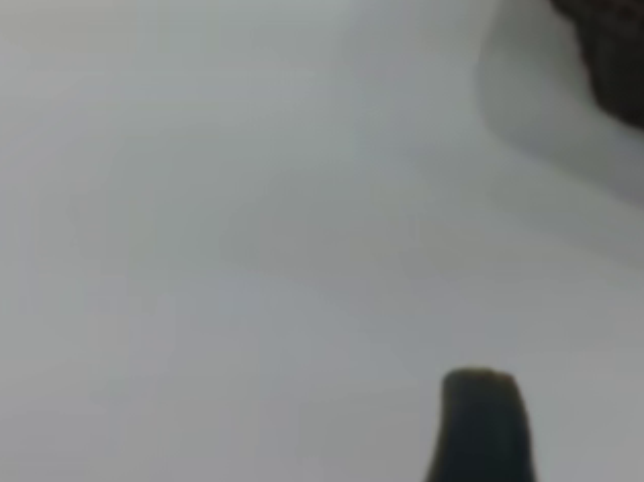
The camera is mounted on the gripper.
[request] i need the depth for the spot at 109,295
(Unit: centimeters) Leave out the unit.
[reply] 51.0
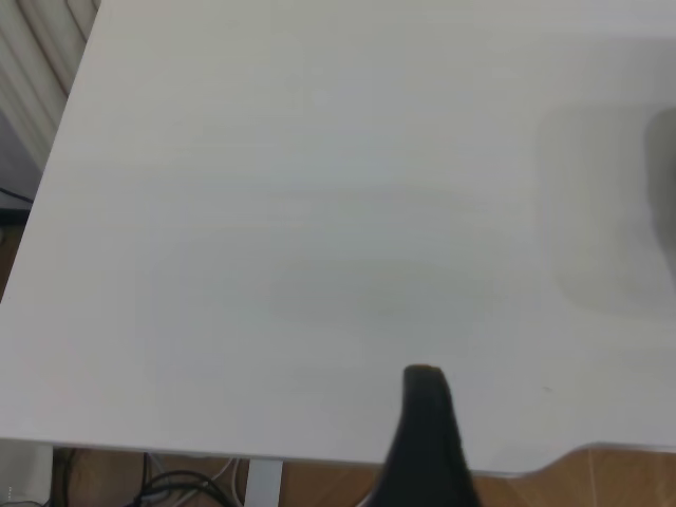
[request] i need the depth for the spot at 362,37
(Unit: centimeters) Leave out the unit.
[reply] 62.9
